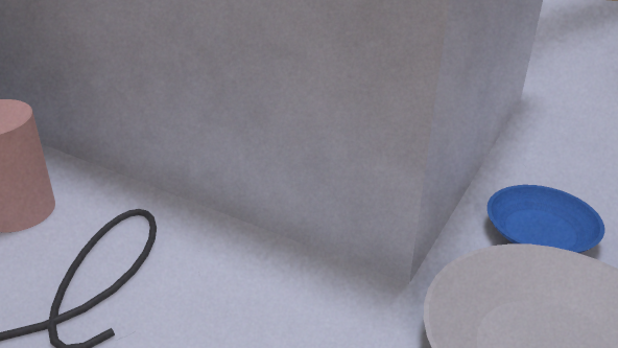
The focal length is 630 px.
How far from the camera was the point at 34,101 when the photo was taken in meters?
0.529

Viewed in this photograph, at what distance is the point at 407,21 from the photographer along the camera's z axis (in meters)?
0.328

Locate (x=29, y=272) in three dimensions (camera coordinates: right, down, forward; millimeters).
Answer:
(-190, 67, 418)

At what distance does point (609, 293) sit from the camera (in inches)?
15.59

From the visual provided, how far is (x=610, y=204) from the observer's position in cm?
49.7

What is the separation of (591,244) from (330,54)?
222mm

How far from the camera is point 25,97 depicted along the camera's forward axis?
53.3 centimetres

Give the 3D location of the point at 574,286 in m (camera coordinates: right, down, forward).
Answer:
(0.166, 0.070, 0.404)

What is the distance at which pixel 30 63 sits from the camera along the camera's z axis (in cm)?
50.5

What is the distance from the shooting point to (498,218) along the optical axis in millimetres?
465

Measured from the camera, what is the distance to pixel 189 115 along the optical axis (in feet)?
1.451

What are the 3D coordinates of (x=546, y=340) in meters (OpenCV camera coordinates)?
(0.138, 0.097, 0.377)

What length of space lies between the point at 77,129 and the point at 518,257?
0.357 metres

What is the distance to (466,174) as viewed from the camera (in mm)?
487
